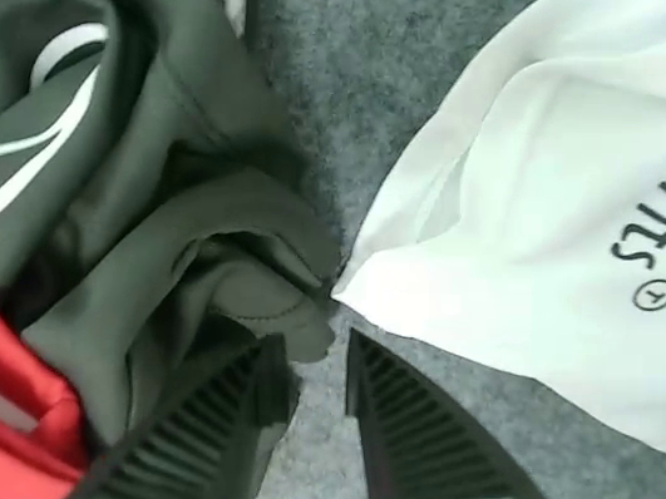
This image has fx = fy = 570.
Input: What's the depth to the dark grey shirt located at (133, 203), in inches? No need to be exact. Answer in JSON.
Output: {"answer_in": 5}
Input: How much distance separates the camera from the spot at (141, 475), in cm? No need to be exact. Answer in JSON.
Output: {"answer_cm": 9}
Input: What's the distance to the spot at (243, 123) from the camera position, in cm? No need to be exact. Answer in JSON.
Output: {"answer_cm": 14}
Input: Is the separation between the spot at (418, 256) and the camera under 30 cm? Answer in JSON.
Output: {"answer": true}
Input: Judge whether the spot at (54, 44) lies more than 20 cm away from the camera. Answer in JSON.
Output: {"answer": false}
